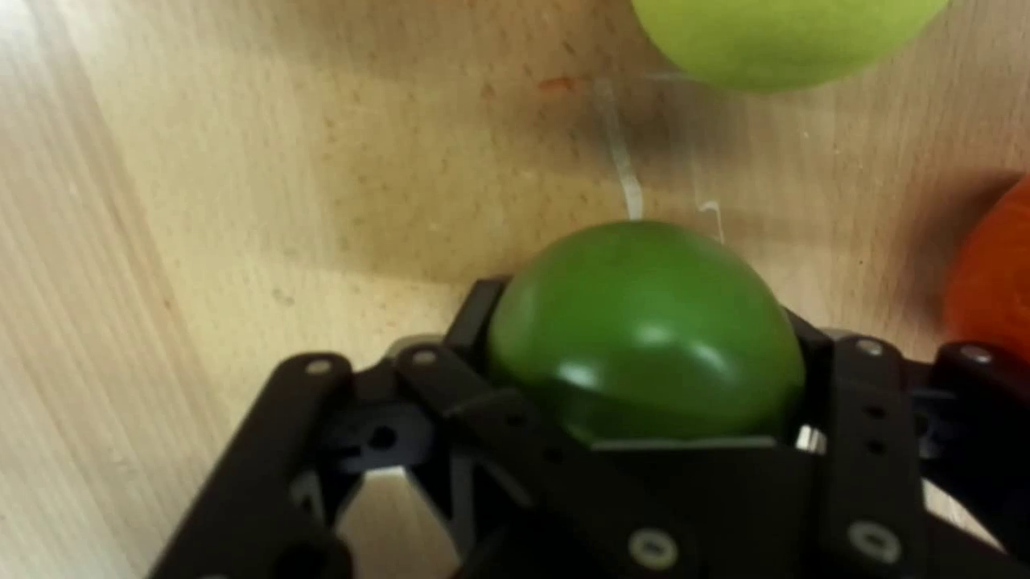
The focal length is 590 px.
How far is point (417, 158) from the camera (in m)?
0.153
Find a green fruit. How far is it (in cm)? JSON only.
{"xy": [641, 340], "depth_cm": 11.4}
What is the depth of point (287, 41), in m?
0.141
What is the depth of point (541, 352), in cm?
12.0
